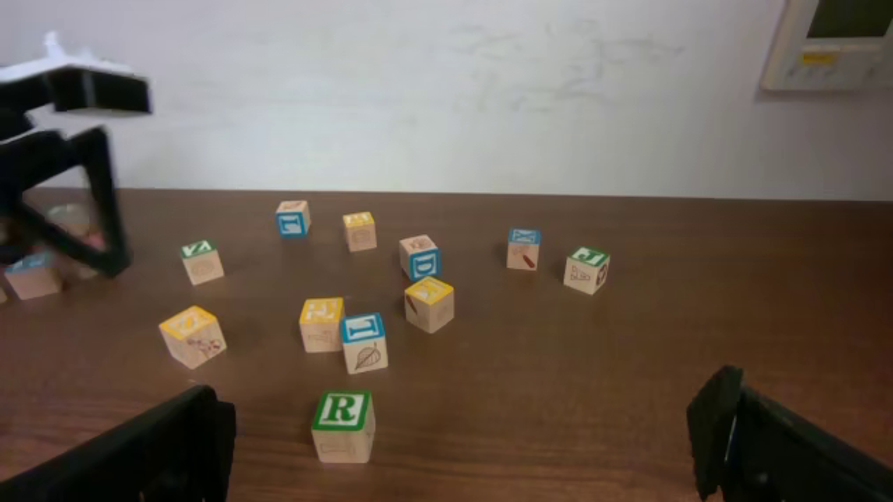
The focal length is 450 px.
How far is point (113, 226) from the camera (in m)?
0.25
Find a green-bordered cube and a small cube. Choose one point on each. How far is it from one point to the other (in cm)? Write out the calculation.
Green-bordered cube: at (200, 255), depth ≈ 43.3 cm
Small cube: at (588, 260), depth ≈ 41.4 cm
Difference in the image plane ≈ 36.6 cm
Depth difference = 43.3 − 41.4 = 1.9 cm
Distance = √(difference in the image plane² + depth difference²) = √(36.6² + 1.9²) = 36.6 cm
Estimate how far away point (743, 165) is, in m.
0.58
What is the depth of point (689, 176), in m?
0.59
